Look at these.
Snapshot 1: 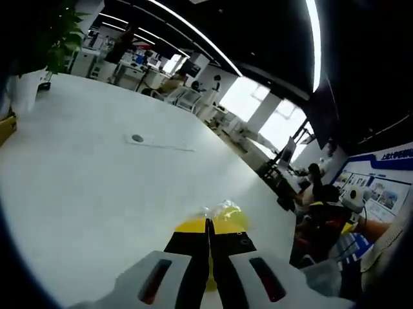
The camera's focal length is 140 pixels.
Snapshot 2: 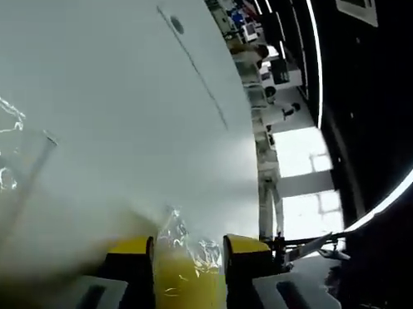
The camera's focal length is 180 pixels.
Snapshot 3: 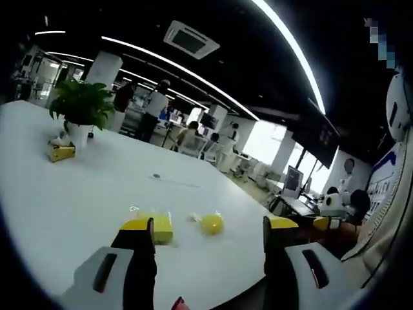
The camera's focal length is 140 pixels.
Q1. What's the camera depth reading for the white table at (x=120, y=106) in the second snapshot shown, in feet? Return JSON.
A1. {"result_ft": 0.4}

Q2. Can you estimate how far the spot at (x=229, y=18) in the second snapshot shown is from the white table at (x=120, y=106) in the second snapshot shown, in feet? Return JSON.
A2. {"result_ft": 9.9}

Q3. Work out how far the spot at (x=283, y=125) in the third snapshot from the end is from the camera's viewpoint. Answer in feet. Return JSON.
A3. {"result_ft": 14.4}

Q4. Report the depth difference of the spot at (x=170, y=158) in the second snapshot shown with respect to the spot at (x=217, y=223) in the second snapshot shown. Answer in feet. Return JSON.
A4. {"result_ft": -0.3}

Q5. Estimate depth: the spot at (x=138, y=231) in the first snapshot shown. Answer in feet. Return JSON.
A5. {"result_ft": 0.6}

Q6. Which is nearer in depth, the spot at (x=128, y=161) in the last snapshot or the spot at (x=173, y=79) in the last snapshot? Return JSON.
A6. {"result": "spot at (x=128, y=161) in the last snapshot"}

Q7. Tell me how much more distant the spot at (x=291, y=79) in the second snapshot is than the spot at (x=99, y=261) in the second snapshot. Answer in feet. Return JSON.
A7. {"result_ft": 18.9}

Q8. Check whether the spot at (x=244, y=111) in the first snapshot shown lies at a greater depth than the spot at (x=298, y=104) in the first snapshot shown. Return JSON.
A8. {"result": true}

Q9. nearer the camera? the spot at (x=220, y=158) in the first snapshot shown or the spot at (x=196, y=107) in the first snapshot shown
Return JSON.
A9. {"result": "spot at (x=220, y=158) in the first snapshot shown"}

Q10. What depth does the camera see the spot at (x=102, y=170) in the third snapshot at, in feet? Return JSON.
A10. {"result_ft": 1.4}

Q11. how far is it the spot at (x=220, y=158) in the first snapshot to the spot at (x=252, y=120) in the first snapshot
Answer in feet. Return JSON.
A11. {"result_ft": 15.8}

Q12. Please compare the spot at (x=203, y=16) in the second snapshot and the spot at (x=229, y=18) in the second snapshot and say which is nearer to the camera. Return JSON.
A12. {"result": "spot at (x=203, y=16) in the second snapshot"}

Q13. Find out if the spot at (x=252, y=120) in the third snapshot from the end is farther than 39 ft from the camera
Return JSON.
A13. {"result": false}

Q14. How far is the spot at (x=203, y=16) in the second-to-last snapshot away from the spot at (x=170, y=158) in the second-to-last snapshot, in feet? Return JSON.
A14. {"result_ft": 1.8}

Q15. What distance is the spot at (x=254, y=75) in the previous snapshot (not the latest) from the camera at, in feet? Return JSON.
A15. {"result_ft": 7.0}

